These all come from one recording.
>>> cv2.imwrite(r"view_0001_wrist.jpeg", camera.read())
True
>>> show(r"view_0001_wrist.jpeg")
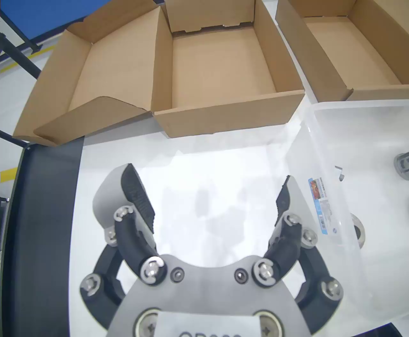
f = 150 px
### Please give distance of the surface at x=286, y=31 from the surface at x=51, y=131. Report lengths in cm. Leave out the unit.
50.2

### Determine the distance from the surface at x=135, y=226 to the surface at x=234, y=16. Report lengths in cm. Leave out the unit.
46.6

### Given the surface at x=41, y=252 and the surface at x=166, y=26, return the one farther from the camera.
surface at x=166, y=26

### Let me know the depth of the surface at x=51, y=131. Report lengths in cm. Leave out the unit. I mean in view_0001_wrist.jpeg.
22.4

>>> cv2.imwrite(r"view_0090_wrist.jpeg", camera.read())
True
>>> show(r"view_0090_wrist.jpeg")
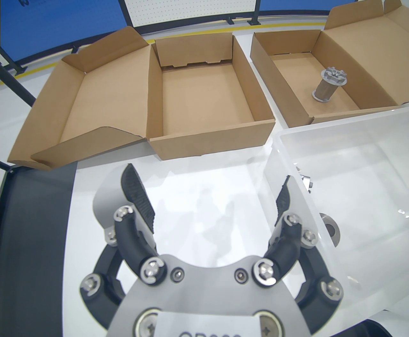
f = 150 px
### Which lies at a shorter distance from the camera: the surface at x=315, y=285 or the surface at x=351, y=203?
surface at x=315, y=285

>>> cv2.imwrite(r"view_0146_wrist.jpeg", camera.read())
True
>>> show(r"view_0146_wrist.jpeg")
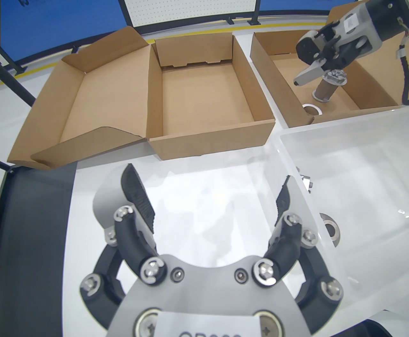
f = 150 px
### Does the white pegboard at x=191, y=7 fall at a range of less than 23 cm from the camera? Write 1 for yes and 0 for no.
0

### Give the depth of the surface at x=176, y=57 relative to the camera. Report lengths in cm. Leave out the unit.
39.3

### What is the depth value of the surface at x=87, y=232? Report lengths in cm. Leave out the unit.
24.8

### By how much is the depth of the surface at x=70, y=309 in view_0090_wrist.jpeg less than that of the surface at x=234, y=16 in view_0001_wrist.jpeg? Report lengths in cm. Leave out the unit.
12.4

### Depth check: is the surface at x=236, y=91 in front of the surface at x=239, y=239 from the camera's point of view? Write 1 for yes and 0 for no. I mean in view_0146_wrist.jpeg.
0

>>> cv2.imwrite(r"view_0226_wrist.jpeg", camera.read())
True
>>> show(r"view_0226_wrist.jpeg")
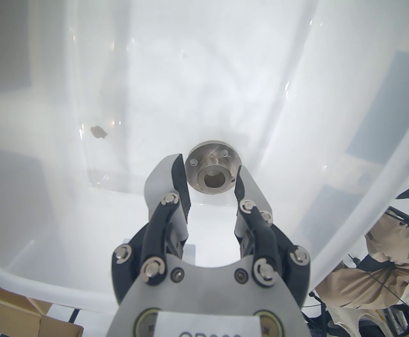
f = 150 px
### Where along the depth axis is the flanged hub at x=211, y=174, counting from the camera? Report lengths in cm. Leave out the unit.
12.2

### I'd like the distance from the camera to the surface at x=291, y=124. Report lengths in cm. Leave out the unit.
13.0

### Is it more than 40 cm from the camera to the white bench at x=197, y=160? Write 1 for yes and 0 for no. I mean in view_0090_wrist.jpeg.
0

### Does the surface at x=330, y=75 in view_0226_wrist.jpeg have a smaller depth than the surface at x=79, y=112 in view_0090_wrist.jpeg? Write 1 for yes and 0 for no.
1

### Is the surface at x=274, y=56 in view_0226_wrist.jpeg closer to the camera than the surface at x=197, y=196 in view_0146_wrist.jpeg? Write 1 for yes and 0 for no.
1

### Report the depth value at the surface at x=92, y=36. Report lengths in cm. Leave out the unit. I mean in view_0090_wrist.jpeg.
72.0

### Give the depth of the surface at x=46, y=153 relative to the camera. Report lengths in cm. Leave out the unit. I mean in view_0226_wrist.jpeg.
13.4

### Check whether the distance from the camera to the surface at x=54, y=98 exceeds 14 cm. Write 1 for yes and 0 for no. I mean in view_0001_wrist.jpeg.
1

